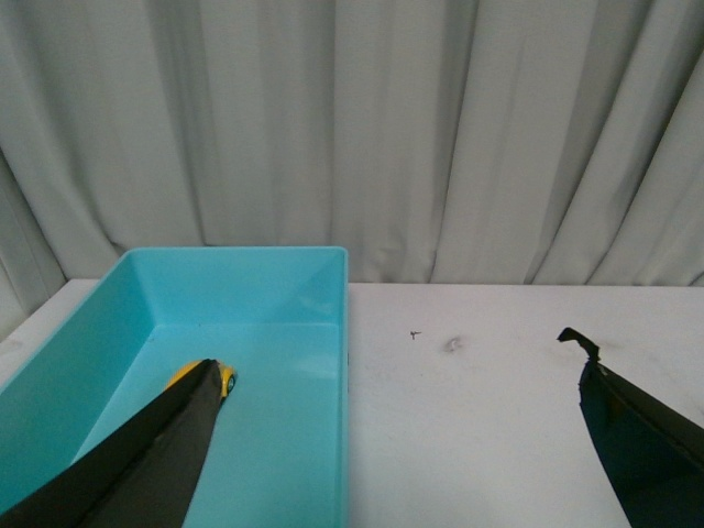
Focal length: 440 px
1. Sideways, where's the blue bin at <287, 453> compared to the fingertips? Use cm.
Roughly 6.4 cm left for the blue bin at <287, 453>.
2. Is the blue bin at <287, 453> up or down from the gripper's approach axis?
For pointing at the blue bin at <287, 453>, the required vertical shift in the tool frame is down.
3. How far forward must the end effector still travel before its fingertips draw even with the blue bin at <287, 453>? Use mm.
171 mm along the approach axis.
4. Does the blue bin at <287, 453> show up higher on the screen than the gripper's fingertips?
No.
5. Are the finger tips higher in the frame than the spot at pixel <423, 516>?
Yes.
